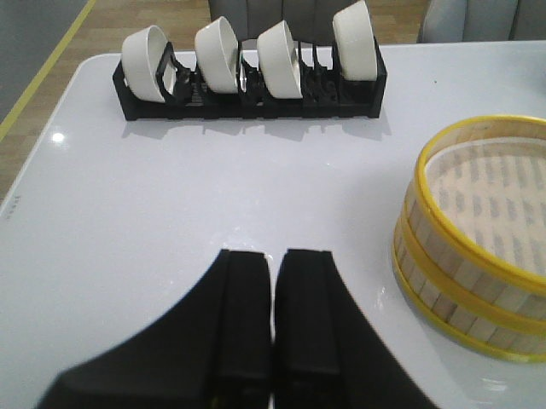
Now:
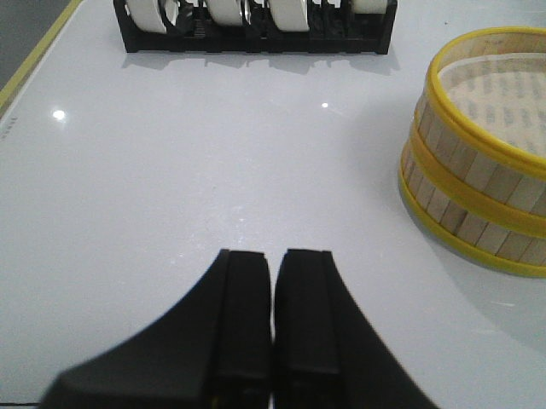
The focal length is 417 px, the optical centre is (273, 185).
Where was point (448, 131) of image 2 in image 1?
[436, 233]
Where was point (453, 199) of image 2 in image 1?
[444, 292]
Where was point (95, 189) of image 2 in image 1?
[98, 275]
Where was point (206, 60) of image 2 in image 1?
[204, 128]
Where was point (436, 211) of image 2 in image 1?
[428, 299]
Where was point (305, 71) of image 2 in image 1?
[300, 137]
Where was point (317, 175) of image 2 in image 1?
hidden
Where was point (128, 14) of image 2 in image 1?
[126, 85]
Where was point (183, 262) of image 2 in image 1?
hidden
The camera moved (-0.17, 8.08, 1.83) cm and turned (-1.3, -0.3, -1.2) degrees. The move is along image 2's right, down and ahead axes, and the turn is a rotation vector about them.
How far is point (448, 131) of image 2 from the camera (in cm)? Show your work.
Match in image 1: (436, 233)
Lens distortion: small
With the camera's turn undone = (436, 233) rotated by (1.3, 0.3, 1.2) degrees = (437, 227)
Shift in y = 227 - 131 = 96 px
Pixels from centre = 227 - 185 = 42 px
Depth = (focal length * move down - pixels from centre * move ahead) / shift = (417 * 8.08 - 42 * 1.83) / 96 = (3369.36 - 76.86) / 96 = 3292.5 / 96 = 34.3 cm
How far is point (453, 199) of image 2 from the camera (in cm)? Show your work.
Match in image 1: (444, 292)
Lens distortion: small
With the camera's turn undone = (444, 292) rotated by (1.3, 0.3, 1.2) degrees = (443, 286)
Shift in y = 286 - 199 = 87 px
Pixels from centre = 286 - 185 = 101 px
Depth = (focal length * move down - pixels from centre * move ahead) / shift = (417 * 8.08 - 101 * 1.83) / 87 = (3369.36 - 184.83) / 87 = 3184.53 / 87 = 36.6 cm
